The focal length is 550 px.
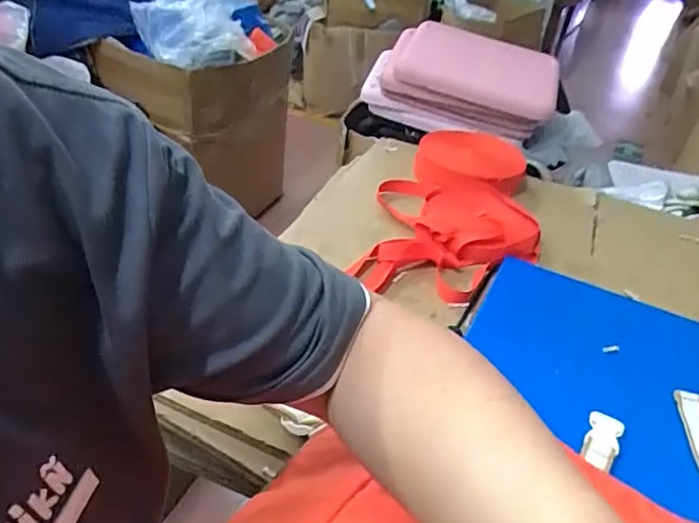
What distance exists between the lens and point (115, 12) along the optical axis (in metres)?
1.51

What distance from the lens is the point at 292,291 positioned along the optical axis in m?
0.29

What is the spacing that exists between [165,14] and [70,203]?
149.7 cm

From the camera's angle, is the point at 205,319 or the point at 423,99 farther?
the point at 423,99

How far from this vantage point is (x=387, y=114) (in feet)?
3.72

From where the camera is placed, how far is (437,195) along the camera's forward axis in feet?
2.86

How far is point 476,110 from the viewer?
3.530 feet

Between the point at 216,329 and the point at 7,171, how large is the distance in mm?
112

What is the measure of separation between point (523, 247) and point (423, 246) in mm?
151

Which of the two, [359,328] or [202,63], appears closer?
[359,328]

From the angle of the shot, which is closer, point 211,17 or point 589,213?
point 589,213

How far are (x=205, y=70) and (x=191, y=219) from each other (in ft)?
4.65

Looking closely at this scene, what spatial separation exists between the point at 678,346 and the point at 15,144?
66.0 cm

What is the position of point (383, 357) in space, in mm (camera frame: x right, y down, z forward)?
(18, 51, 293)

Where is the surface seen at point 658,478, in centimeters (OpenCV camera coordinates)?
(30.8, 21.6, 54.6)

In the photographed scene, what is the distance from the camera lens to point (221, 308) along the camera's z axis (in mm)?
268

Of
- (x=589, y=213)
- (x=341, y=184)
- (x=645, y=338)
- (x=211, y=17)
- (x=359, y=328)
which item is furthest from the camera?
(x=211, y=17)

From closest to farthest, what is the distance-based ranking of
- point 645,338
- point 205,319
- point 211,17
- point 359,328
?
point 205,319 → point 359,328 → point 645,338 → point 211,17

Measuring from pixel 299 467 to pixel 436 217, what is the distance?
443mm

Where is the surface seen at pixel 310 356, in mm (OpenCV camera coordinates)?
(-21, 51, 293)

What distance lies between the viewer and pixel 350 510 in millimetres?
400

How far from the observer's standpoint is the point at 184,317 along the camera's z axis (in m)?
0.26

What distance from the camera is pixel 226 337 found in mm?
274
